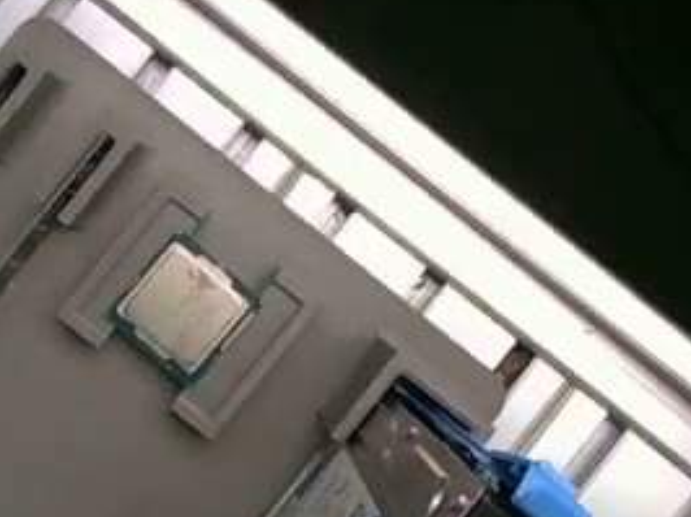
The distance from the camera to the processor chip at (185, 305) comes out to 33.3 cm.
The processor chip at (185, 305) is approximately 3.4 cm in width.
